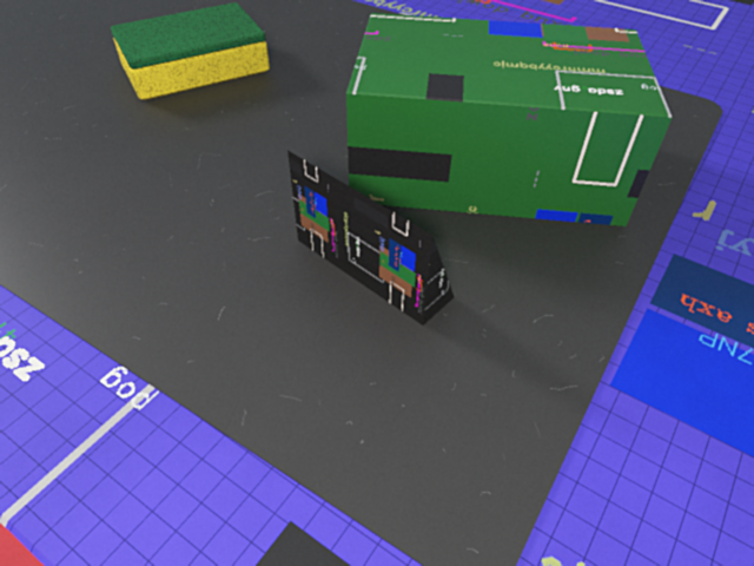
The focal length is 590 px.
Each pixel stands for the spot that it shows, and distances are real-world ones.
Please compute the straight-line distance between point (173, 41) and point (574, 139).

11 inches

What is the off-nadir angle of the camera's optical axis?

43°

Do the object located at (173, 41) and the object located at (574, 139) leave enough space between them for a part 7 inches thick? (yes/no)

no

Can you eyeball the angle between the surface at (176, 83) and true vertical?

0°

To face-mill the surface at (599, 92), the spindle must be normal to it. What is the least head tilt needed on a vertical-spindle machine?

0°

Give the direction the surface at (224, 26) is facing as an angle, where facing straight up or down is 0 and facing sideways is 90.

0°

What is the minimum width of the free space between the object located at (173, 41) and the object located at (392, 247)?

7 inches

